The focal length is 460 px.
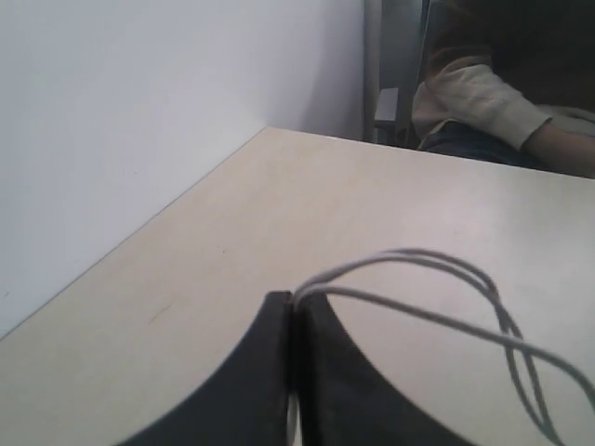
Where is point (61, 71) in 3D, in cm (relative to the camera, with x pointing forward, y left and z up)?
(49.1, 24.8, 14.0)

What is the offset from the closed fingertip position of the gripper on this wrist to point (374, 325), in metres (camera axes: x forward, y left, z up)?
(0.362, -0.081, -0.098)

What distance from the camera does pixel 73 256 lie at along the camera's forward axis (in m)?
0.57

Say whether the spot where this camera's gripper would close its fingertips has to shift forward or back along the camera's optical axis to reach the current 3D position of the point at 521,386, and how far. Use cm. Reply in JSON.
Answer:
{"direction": "forward", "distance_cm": 29.0}

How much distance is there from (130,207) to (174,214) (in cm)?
7.5

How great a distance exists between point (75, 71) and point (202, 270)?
272 mm

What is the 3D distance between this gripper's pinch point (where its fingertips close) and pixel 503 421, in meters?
0.35

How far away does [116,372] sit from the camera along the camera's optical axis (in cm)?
47.1

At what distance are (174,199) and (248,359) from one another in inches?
25.58

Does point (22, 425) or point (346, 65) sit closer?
point (22, 425)

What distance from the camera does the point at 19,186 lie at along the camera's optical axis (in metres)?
0.48

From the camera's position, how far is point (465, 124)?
3.086 feet

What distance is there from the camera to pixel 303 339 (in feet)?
0.32

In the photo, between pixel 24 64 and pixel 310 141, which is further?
pixel 310 141

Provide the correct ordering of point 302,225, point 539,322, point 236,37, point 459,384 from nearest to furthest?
point 459,384 → point 539,322 → point 302,225 → point 236,37

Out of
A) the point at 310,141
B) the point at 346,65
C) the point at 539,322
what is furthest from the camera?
the point at 346,65

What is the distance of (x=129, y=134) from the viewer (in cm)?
59.5

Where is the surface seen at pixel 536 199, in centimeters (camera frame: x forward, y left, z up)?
(63.1, -33.0, 0.4)

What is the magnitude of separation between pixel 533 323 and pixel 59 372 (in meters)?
0.49

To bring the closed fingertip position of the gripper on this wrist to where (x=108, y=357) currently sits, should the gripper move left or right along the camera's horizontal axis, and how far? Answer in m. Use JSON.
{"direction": "left", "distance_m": 0.199}

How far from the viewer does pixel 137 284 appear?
0.57m

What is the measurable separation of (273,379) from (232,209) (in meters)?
0.62

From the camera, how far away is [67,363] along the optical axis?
0.49 m

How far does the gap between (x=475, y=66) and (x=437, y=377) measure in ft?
2.19

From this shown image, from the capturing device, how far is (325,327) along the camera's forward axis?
9.6 centimetres

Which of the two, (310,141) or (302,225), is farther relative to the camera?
(310,141)

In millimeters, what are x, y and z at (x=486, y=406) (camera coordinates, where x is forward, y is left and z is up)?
(399, -165, -176)
